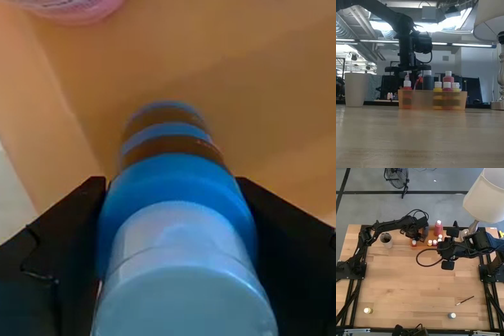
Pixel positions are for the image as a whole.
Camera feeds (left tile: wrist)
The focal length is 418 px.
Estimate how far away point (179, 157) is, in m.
0.089
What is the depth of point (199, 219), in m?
0.073
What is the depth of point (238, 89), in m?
0.173
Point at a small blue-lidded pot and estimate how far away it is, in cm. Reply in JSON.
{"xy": [174, 235], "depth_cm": 6.7}
